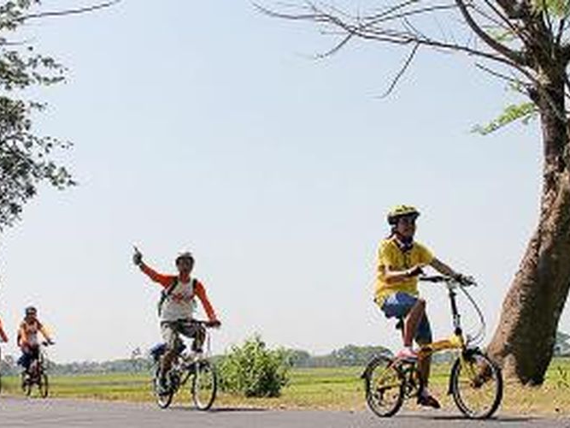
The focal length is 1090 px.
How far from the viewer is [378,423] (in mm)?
10030

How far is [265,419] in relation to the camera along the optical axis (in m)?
11.0

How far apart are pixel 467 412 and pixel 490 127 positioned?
7.91 metres

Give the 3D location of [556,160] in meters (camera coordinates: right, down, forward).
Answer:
(3.96, -0.78, 15.89)

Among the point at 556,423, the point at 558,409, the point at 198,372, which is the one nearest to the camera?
the point at 556,423

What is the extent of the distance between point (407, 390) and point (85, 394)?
12602 mm

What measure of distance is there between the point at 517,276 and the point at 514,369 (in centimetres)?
142

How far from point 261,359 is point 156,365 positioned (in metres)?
6.59

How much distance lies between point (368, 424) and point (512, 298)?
648cm

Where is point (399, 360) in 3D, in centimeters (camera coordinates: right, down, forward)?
(115, 147, 1098)

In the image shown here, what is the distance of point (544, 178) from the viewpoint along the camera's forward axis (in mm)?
16067

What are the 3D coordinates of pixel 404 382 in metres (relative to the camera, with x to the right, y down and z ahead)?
(1.19, 1.67, 10.88)

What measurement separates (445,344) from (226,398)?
25.6ft

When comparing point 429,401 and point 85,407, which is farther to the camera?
point 85,407

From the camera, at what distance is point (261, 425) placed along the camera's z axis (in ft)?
34.0

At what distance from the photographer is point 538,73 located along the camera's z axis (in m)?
15.8

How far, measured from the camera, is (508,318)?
51.9 feet

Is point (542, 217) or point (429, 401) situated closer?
point (429, 401)

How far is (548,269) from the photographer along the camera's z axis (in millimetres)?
15576

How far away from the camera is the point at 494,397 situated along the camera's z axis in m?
10.0

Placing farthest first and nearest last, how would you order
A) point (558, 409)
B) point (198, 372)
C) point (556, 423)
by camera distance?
point (198, 372) → point (558, 409) → point (556, 423)

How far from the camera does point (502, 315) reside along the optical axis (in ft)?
52.5

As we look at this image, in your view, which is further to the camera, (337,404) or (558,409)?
(337,404)
